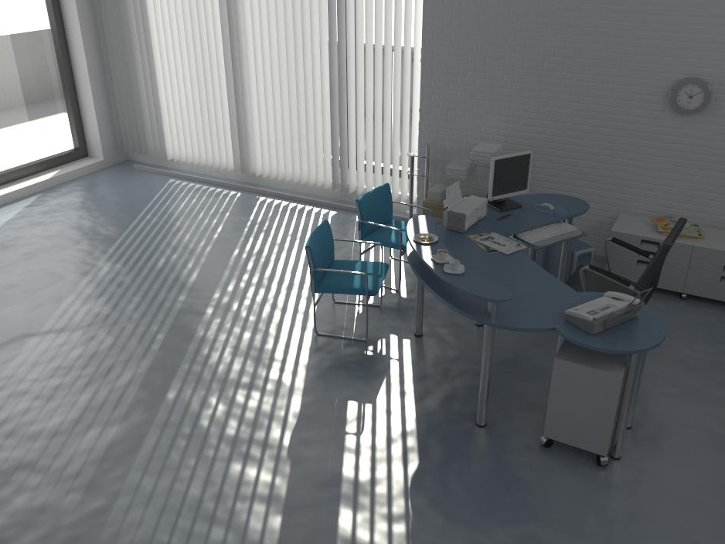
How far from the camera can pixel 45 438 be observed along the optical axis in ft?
13.2

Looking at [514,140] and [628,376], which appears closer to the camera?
[628,376]

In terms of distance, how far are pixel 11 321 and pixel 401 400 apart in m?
3.08

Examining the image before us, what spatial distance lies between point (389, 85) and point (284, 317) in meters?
2.67

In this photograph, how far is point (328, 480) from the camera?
370 cm

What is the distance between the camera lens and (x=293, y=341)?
16.2 ft

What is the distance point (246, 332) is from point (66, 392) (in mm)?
1268

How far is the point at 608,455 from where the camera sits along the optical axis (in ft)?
12.7

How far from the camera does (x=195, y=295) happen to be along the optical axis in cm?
556

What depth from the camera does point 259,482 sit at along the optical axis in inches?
145

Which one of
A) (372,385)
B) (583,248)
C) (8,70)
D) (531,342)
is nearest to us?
(372,385)

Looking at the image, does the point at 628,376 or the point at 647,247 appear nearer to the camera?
the point at 628,376

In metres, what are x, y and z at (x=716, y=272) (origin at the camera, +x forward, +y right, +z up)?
(5.25, 2.72, 0.00)

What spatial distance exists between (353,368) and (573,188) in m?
2.72

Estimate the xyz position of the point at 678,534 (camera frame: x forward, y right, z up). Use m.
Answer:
(3.36, 1.55, -1.29)

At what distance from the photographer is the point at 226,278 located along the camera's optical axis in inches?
229

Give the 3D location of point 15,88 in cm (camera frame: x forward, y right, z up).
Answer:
(762, -385, 204)

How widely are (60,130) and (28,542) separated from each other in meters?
6.09

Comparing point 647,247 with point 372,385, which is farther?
point 647,247

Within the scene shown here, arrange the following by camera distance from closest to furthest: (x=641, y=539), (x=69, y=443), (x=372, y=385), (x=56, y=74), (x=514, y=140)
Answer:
(x=641, y=539) < (x=69, y=443) < (x=372, y=385) < (x=514, y=140) < (x=56, y=74)

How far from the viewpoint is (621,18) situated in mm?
5276

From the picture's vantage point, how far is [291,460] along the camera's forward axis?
3843 mm

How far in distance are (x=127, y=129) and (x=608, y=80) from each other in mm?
5643
